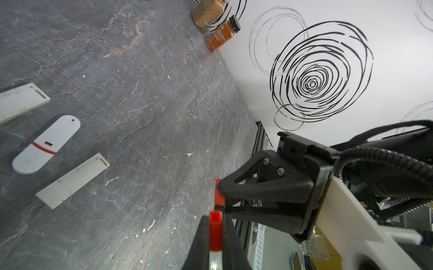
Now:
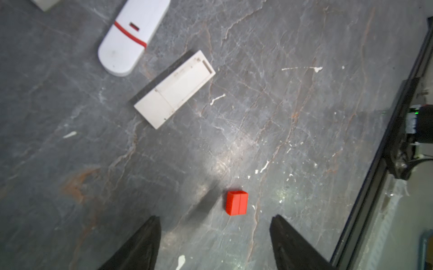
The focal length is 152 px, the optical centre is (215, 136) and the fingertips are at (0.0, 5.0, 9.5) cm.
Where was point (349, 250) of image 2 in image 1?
out of view
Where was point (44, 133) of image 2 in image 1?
out of view
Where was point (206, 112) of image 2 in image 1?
[100, 191]
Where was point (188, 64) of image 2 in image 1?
[88, 161]
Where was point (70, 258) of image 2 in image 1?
out of view
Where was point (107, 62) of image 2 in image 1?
[19, 167]
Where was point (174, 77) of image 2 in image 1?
[76, 171]
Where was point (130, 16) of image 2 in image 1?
[47, 138]
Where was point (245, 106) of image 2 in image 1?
[134, 183]
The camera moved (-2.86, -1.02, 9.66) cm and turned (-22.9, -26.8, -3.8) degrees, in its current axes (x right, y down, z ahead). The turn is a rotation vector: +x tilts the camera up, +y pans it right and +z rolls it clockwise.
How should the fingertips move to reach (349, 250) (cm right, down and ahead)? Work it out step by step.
Match in image 1: out of view, so can't triangulate
Depth: about 21.7 cm
Right of the camera: about 19.3 cm
Down from the camera: about 15.4 cm
From the fingertips = (right, down, depth) - fingertips = (19.3, 15.4, 21.7) - (0.0, 5.0, 9.5) = (19.3, 10.4, 12.2) cm
Between the fingers? no
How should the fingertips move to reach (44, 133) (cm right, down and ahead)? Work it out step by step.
Match in image 1: out of view, so can't triangulate
Depth: about 7.6 cm
Right of the camera = (x - centre x) * depth / focal length = (44 - 215) * 7.6 / 152 = -8.5 cm
Down from the camera = (y - centre y) * depth / focal length = (133 - 136) * 7.6 / 152 = -0.1 cm
From the fingertips = (right, down, depth) - fingertips = (-8.5, -0.1, 7.6) - (0.0, 5.0, 9.5) = (-8.5, -5.1, -1.9) cm
Between the fingers? no
